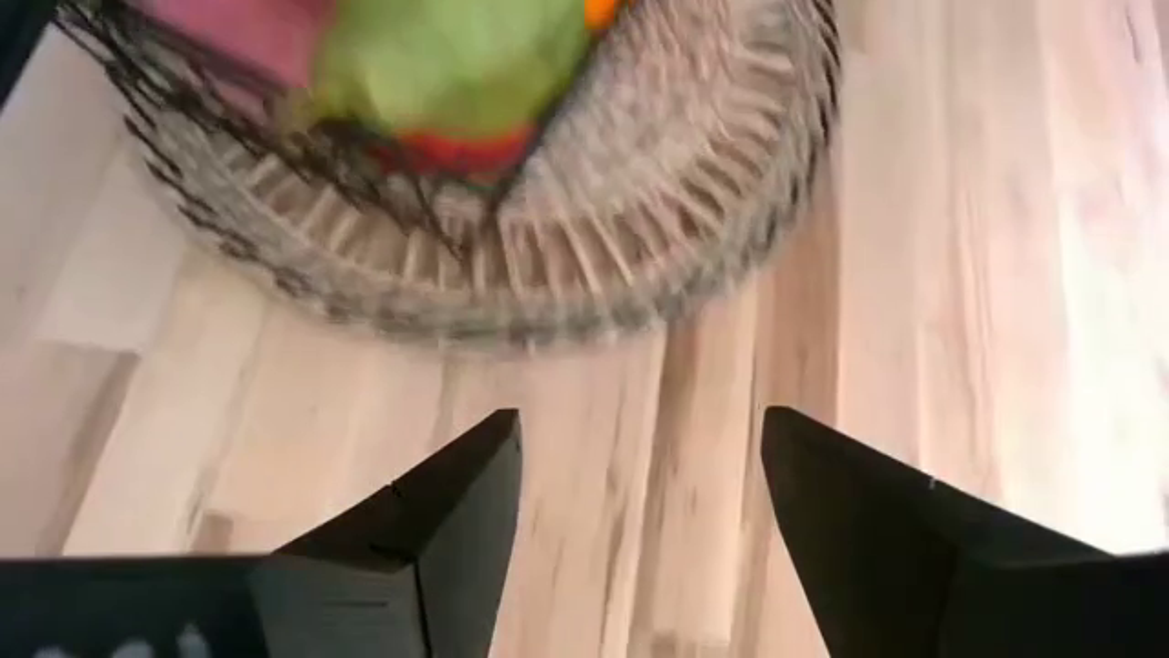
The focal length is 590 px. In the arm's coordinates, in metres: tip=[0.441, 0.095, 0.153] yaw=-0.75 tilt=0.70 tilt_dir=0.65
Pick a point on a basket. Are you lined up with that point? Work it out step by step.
Basket: pixel (221, 174)
Going straight down, the gripper lands at: (572, 486)
Error right in the image: about -0.162 m
Error up in the image: about 0.132 m
Image right, in the arm's axes = (cos(yaw), sin(yaw)) = (cos(-0.75), sin(-0.75)) = (0.732, -0.682)
Image up, in the arm's axes = (-sin(yaw), cos(yaw)) = (0.682, 0.732)
Move = error right * image right + error up * image up = -0.162 * (0.732, -0.682) + 0.132 * (0.682, 0.732) = (-0.029, 0.207) m
New position = tip + move = (0.441, 0.095) + (-0.029, 0.207) = (0.412, 0.302) m
Distance to move = sqrt((-0.029)^2 + 0.207^2) = 0.209 m
Lined up (within 0.02 m)? 0.209 >= 0.02, so no
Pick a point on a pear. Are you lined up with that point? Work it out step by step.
Pear: pixel (459, 64)
Going straight down, the gripper lands at: (572, 486)
Error right in the image: about -0.043 m
Error up in the image: about 0.096 m
Image right, in the arm's axes = (cos(yaw), sin(yaw)) = (cos(-0.75), sin(-0.75)) = (0.732, -0.682)
Image up, in the arm's axes = (-sin(yaw), cos(yaw)) = (0.682, 0.732)
Move = error right * image right + error up * image up = -0.043 * (0.732, -0.682) + 0.096 * (0.682, 0.732) = (0.034, 0.100) m
New position = tip + move = (0.441, 0.095) + (0.034, 0.100) = (0.475, 0.195) m
Distance to move = sqrt(0.034^2 + 0.100^2) = 0.106 m
Lined up (within 0.02 m)? 0.106 >= 0.02, so no
